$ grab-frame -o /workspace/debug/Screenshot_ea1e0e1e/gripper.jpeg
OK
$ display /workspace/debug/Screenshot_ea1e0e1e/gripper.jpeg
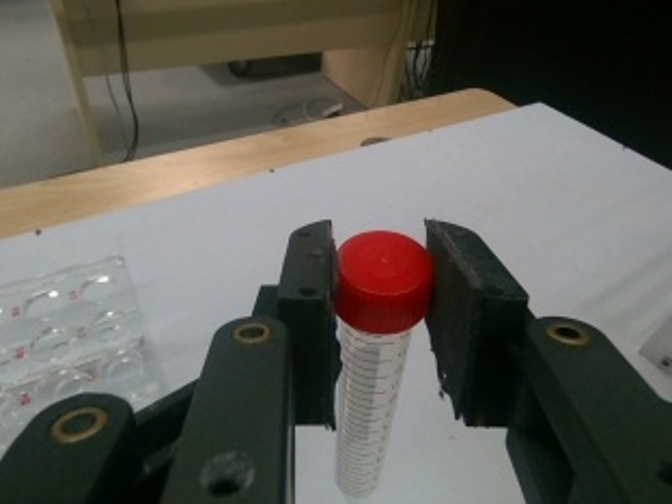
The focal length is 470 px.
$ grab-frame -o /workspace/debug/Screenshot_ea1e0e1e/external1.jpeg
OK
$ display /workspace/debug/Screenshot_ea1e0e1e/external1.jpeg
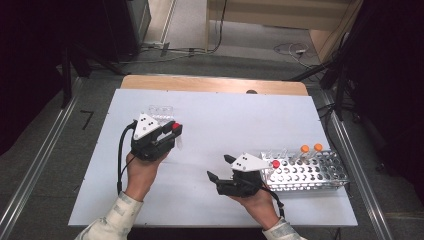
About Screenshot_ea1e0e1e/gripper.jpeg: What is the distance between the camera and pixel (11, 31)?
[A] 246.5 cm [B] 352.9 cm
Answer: A
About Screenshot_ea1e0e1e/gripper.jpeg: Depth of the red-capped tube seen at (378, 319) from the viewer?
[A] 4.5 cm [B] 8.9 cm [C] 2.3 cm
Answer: B
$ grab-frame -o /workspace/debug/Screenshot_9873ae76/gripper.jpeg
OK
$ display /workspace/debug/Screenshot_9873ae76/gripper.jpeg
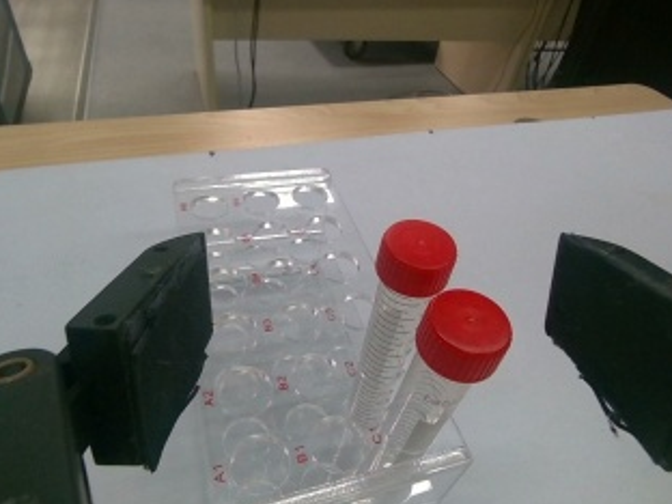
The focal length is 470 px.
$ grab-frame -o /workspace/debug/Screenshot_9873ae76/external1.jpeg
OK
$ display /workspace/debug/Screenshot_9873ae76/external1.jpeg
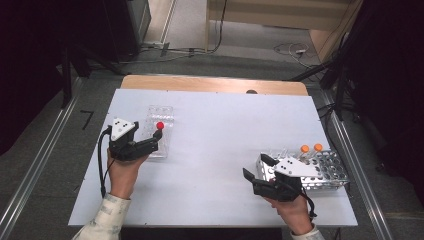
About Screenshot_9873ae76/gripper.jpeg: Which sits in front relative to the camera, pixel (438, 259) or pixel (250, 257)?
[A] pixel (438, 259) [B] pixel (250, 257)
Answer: A
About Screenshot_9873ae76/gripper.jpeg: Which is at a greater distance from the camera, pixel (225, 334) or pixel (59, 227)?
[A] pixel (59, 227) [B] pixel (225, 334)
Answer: A
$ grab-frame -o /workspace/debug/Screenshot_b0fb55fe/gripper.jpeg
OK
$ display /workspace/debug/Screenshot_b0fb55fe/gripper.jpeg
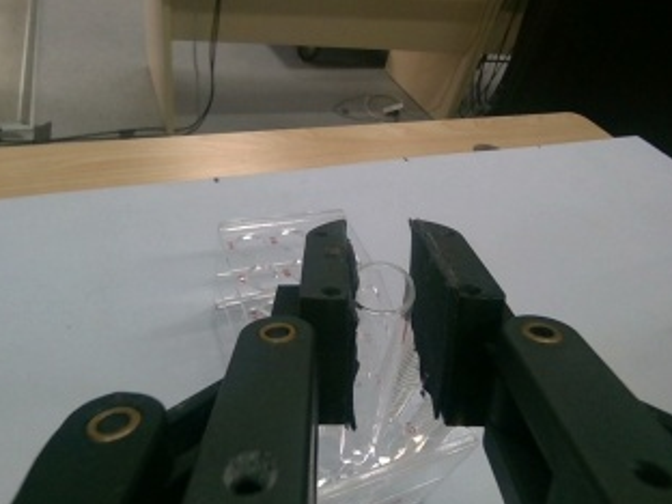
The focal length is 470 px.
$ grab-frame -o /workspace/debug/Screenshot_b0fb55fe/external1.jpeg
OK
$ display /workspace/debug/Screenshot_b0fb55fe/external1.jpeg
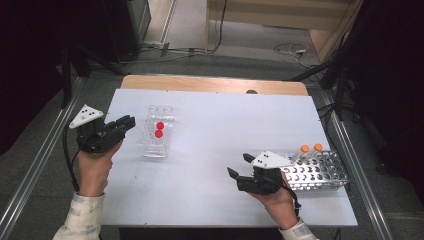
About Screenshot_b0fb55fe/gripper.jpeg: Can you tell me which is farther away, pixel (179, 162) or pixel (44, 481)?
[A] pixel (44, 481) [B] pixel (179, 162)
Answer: B
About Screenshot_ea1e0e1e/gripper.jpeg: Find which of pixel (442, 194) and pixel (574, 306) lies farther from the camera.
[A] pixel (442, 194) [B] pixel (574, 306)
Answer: A
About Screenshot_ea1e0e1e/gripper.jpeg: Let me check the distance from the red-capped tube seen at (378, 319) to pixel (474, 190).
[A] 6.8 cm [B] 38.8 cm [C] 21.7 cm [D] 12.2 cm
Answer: B
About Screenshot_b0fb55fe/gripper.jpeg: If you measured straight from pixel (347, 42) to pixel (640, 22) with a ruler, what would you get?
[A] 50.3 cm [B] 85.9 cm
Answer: B
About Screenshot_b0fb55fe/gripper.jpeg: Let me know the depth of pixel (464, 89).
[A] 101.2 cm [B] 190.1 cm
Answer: B
